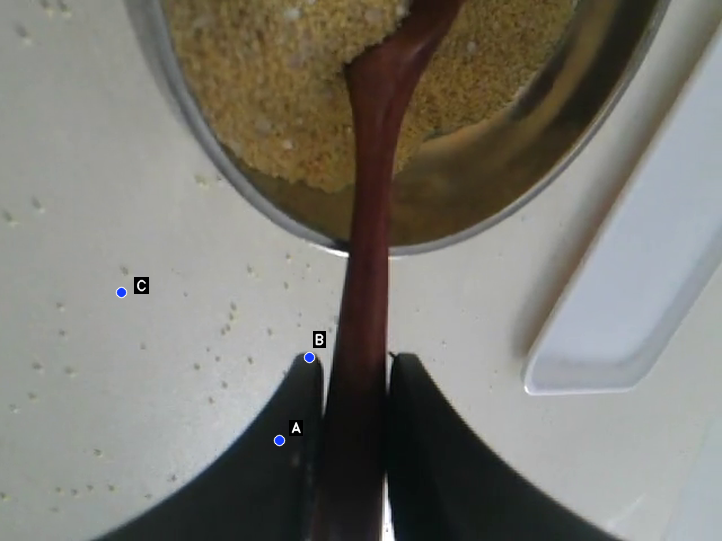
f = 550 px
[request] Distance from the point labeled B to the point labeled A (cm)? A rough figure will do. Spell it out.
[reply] Three centimetres.
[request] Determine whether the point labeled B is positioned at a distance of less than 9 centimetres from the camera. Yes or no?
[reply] No.
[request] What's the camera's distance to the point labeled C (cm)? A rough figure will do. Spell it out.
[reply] Seventeen centimetres.
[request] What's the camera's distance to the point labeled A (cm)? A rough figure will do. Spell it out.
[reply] Eight centimetres.
